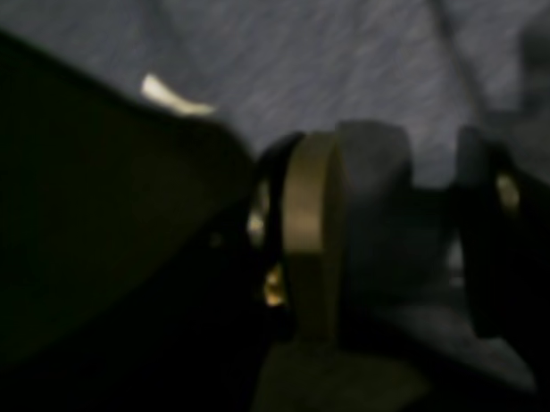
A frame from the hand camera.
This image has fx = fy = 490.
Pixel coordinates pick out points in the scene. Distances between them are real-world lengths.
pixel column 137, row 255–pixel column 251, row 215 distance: 11 cm
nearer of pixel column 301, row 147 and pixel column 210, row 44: pixel column 301, row 147
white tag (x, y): column 170, row 99
